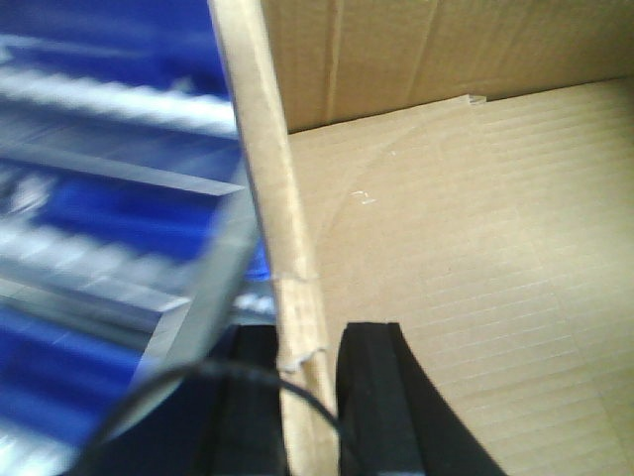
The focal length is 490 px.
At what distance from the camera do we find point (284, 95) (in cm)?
30.2

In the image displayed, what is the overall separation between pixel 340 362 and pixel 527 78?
1.003ft

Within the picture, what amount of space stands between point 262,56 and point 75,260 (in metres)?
0.380

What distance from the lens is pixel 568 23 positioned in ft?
0.966

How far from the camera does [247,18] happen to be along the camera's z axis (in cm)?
10.5

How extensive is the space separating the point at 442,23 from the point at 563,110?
0.440 feet

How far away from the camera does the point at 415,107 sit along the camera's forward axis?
1.129 ft

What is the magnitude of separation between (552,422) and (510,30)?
0.734ft

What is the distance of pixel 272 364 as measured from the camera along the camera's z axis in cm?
9.5

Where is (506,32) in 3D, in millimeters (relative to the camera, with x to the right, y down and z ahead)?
(120, -109, 293)

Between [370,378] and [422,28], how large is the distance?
0.238 meters

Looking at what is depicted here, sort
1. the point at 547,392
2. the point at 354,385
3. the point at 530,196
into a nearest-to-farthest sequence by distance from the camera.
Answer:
the point at 354,385 < the point at 547,392 < the point at 530,196

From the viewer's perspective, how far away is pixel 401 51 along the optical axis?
0.290 m

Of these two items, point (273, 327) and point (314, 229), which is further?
point (314, 229)

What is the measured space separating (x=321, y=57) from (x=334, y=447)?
0.234 metres

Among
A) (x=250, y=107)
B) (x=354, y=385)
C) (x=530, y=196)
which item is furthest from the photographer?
(x=530, y=196)

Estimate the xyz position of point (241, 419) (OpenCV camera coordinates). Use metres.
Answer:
(-0.010, 0.033, 0.079)

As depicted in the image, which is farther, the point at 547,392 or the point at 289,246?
the point at 547,392

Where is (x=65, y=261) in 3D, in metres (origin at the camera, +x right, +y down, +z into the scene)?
(-0.207, 0.039, 0.428)

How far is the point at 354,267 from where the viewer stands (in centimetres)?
29.9

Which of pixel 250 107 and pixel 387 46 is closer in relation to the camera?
pixel 250 107

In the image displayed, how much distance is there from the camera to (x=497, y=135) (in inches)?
13.36

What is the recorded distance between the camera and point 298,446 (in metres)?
0.082
